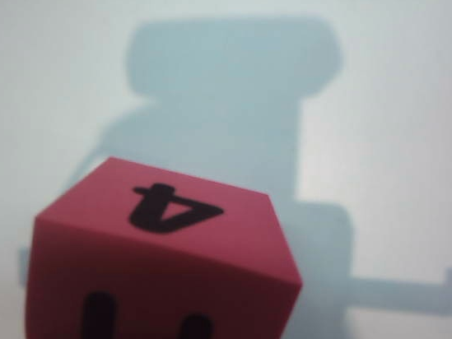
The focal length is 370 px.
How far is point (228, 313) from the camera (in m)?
0.068
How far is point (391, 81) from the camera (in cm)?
13.8
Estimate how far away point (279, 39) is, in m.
0.144
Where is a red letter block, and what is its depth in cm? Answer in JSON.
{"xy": [164, 282], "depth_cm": 6.7}
